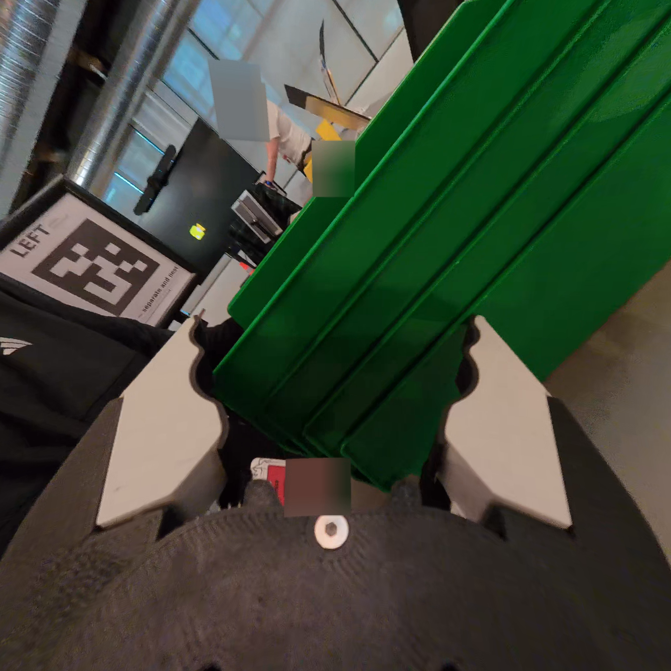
**Of the surface at (x=365, y=62) and the surface at (x=264, y=391), which is a longer way from the camera? Tell me briefly.**
That's the surface at (x=365, y=62).

**How far do you reckon the surface at (x=336, y=3) is from the surface at (x=365, y=62), in inches? Tell me briefly.**
They're about 27.3 inches apart.

**Which sits closer to the camera, the surface at (x=466, y=506) or the surface at (x=653, y=498), in this frame? Tell me briefly.**
The surface at (x=466, y=506) is closer to the camera.

**Depth reading at the surface at (x=324, y=26), in inches? Tell me briefly.**
Roughly 149.9 inches.

**i need the depth for the surface at (x=558, y=287)
Give it in inches. Tell me briefly.**
Its depth is about 5.6 inches.

